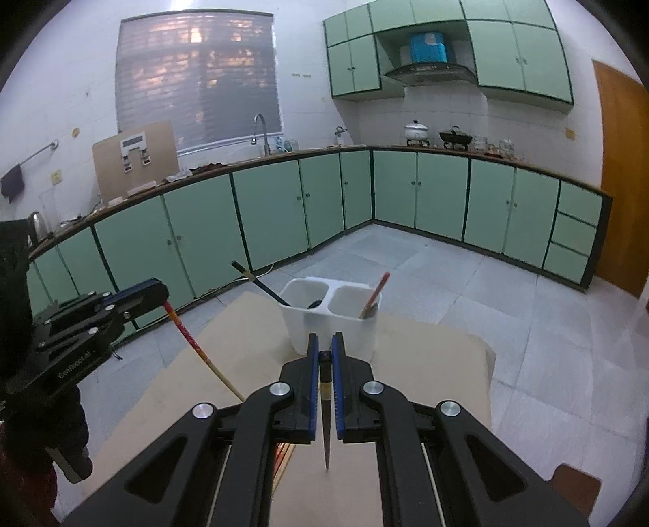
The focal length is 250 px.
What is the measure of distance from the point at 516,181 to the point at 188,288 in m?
2.292

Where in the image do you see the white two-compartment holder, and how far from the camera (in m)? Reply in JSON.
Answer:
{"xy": [333, 320], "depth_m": 0.340}

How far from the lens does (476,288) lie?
135.1 centimetres

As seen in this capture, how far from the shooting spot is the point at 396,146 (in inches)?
75.08

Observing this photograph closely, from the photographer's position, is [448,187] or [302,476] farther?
[448,187]

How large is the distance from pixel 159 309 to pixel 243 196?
0.859 meters

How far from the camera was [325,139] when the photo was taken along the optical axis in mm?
2322

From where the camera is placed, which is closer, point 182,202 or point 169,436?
point 169,436

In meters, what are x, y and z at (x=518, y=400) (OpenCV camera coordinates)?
(0.780, 0.504, 0.677)

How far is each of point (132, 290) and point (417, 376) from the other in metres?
0.391

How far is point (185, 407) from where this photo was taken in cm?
32.4

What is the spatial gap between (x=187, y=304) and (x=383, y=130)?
101.34 inches

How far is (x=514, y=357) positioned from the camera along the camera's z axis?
85.9cm

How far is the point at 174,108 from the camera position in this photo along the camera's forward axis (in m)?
1.264

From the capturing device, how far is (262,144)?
6.150ft

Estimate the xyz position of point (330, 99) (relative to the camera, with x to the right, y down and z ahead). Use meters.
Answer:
(0.065, -1.889, 2.177)

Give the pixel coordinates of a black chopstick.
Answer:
(325, 430)

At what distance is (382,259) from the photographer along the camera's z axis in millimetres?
1769

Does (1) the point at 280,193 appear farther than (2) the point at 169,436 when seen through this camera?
Yes
